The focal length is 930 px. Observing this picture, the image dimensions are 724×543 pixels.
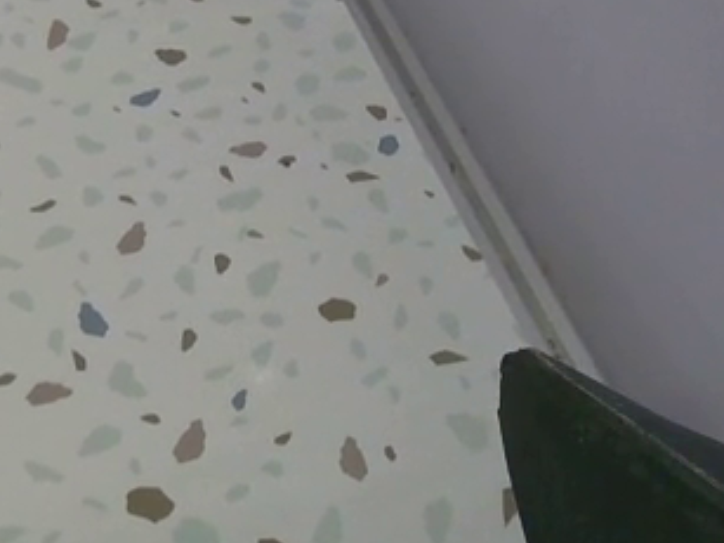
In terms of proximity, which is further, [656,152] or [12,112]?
[12,112]

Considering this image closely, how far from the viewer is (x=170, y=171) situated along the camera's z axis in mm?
511

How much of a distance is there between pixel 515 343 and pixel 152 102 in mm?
249

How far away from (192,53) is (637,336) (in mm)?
305

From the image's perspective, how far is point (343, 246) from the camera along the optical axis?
0.499 meters

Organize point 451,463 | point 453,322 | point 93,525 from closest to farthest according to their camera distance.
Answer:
point 93,525
point 451,463
point 453,322

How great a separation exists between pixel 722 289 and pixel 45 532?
0.314 metres

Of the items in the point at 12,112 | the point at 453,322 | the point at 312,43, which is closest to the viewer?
the point at 453,322

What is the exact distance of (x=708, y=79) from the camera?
407mm

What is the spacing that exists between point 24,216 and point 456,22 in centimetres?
29.0

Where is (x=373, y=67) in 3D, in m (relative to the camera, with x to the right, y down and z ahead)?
(0.006, -0.126, 0.580)

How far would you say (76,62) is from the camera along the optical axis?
54.9 centimetres

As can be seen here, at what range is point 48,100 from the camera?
52.9 centimetres

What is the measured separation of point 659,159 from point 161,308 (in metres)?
0.247

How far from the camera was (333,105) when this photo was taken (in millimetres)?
558

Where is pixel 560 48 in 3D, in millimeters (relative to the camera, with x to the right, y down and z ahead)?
(101, -116, 498)

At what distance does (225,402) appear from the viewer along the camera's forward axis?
438 mm

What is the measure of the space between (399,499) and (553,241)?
0.192 m

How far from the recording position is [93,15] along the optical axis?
574mm

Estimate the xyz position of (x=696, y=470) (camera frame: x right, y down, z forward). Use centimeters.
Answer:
(3.3, 2.0, 9.8)

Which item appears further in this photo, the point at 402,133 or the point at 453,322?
the point at 402,133

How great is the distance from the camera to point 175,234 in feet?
1.598

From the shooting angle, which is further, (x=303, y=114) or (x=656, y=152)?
(x=303, y=114)
